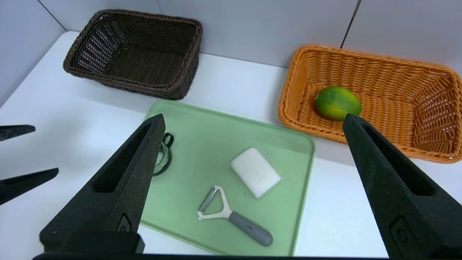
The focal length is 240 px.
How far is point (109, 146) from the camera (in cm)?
53.5
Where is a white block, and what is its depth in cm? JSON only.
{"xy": [256, 173], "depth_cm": 44.1}
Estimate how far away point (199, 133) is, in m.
0.52
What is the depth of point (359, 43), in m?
0.45
